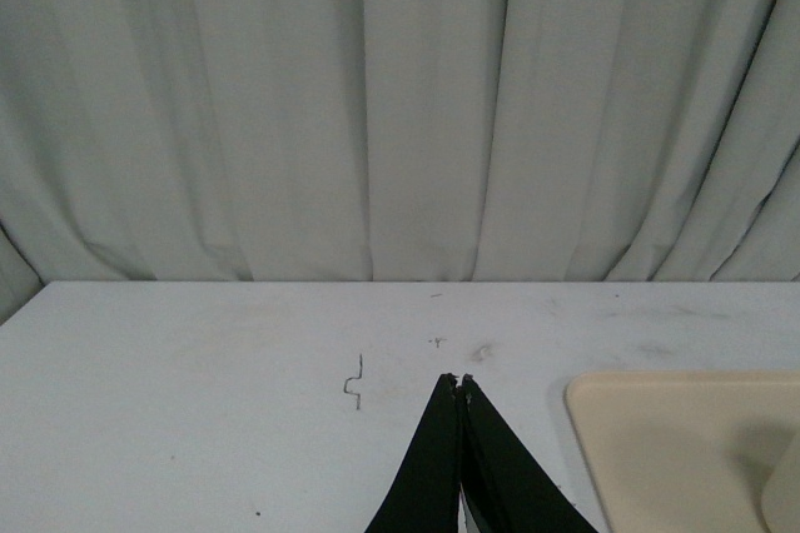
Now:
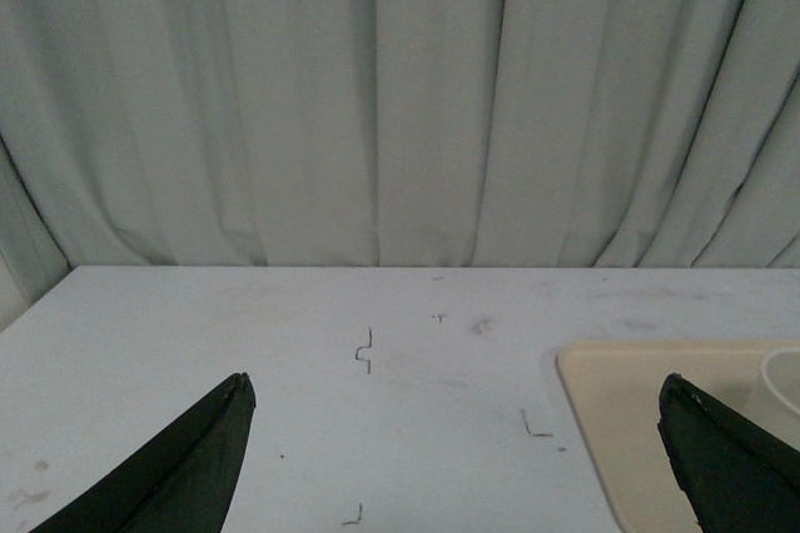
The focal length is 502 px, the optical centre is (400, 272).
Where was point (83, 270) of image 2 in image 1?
[55, 287]
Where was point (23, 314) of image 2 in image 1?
out of view
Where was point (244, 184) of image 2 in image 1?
[224, 196]
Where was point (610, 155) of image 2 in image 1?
[624, 163]
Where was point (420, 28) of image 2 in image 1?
[413, 24]
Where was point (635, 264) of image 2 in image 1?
[649, 278]
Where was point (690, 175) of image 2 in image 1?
[713, 185]
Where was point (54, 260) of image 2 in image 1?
[23, 277]
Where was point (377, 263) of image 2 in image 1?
[371, 277]
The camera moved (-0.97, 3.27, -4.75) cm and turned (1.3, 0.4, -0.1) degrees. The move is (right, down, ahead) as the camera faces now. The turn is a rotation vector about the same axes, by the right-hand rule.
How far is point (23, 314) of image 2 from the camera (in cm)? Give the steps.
Match in image 1: out of view, so can't triangulate
Depth by eye ≈ 56.4 cm
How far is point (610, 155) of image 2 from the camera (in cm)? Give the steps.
Match in image 1: (624, 163)
Lens distortion: small
Corrected for the turn = (624, 163) rotated by (-1.3, -0.4, 0.1) degrees = (619, 176)
Parallax in y = 176 − 155 = 21 px
Pixels from centre = 176 − 272 = -96 px
Depth = (focal length × move down − pixels from centre × move ahead) ÷ parallax = (502 × 3.27 − (-96) × (-4.75)) ÷ 21 = (1641.54 − 456) ÷ 21 = 1185.54 ÷ 21 = 56.5 cm
